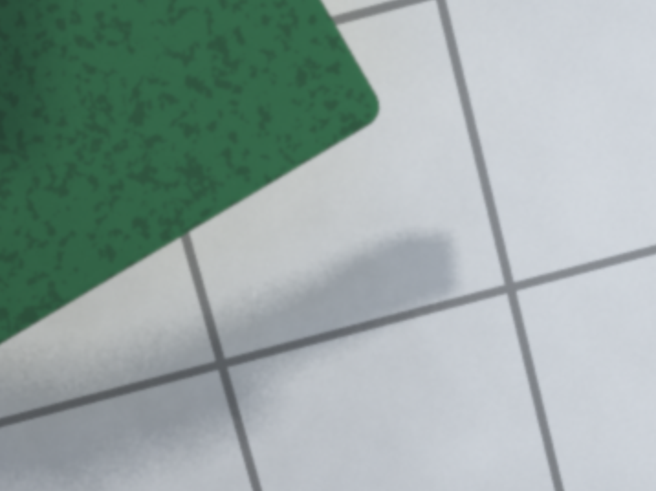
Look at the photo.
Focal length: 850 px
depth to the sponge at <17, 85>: 11 cm.
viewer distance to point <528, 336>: 15 cm.
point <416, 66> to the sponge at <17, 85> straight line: 7 cm.
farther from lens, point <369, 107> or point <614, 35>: Point <614, 35>.
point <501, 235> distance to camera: 15 cm.
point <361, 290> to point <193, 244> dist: 3 cm.
